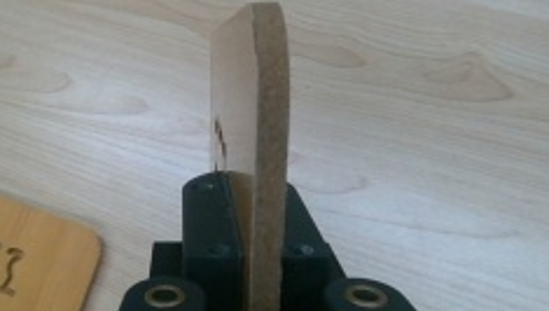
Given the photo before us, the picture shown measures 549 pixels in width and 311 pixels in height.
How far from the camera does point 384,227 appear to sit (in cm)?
23.5

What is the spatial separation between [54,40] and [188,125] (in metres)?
0.10

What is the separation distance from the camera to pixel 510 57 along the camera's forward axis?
259 millimetres

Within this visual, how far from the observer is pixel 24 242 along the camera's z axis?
0.772 ft

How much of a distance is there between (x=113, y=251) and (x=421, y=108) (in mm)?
162

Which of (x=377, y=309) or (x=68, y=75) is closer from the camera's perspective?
(x=377, y=309)

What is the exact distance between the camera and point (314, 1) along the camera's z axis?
0.912 feet

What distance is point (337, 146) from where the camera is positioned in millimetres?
250

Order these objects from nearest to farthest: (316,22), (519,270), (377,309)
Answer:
(377,309) → (519,270) → (316,22)

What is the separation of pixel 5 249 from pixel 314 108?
0.553ft

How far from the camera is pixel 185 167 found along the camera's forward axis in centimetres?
25.1

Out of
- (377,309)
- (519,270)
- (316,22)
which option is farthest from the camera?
(316,22)

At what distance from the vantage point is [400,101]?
255mm

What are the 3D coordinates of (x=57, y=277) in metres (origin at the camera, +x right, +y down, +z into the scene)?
(-0.104, 0.059, 0.229)

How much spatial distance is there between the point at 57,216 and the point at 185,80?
0.10 m

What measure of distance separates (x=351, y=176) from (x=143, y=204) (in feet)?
0.33

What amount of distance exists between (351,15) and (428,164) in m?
0.09

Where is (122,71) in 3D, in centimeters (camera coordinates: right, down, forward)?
(-8.3, -4.6, 27.3)

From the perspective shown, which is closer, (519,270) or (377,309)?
(377,309)

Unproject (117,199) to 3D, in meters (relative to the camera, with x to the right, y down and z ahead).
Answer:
(-0.079, 0.022, 0.247)

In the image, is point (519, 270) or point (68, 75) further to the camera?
point (68, 75)

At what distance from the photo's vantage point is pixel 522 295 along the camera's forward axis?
0.22 meters

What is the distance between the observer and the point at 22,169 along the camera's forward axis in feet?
0.84
